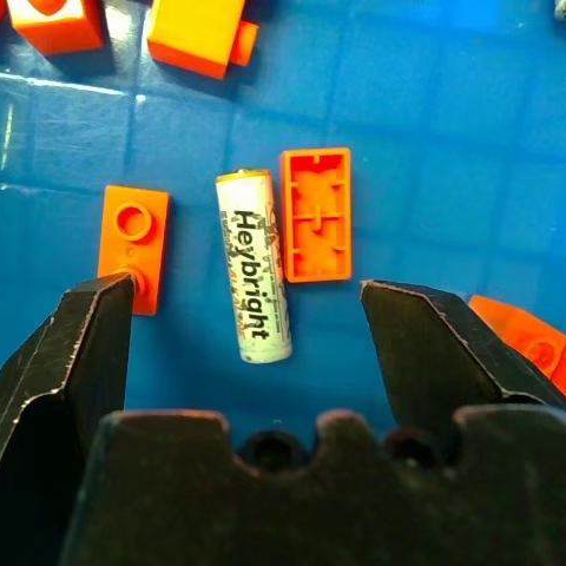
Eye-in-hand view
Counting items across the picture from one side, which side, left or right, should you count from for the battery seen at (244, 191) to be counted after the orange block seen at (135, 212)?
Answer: left
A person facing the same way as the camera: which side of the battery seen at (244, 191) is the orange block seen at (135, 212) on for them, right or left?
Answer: left
